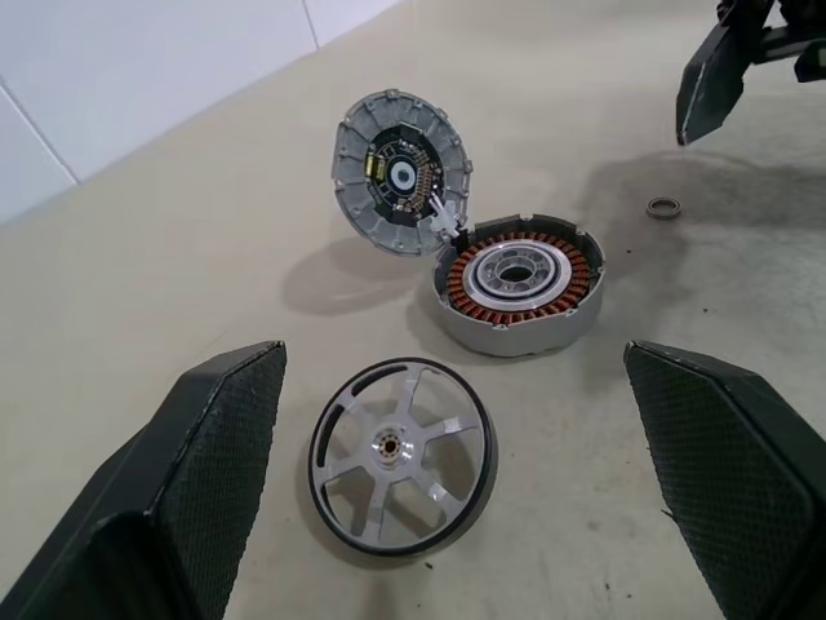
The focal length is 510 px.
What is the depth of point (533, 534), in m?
0.20
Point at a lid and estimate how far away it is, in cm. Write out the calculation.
Location: (403, 168)
Opposite edges: (393, 253), (410, 95)
Apparent size = √((410 − 393)² + (253 − 95)²) = 159 px
Actual size ≈ 8.4 cm
Depth = focal length × actual size ÷ apparent size = 510 × 8.4 ÷ 159 = 26.9 cm
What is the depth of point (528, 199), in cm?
34.0
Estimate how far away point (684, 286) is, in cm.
26.6
